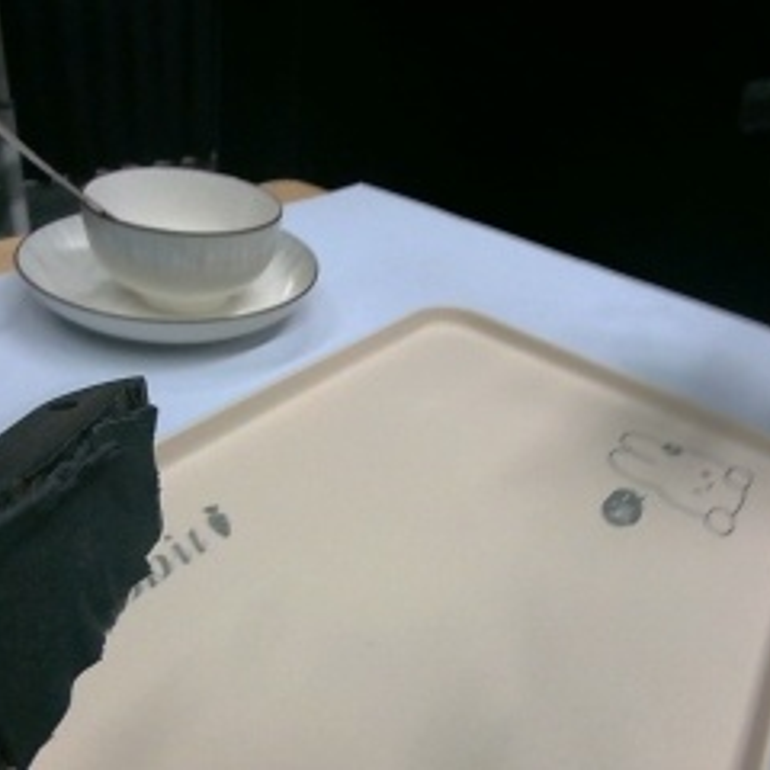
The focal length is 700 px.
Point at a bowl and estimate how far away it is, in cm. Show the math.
Pixel: (184, 235)
Endpoints: (88, 239), (277, 239)
Size in pixels = 277 − 88 = 189 px
True size ≈ 10.4 cm
Distance from the camera = focal length × true size / size in pixels = 700 × 10.4 / 189 = 38.5 cm
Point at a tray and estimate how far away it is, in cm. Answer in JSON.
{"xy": [479, 582], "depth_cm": 28.9}
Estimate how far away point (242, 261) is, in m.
0.404
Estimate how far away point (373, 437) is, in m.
0.362
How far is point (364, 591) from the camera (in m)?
0.274
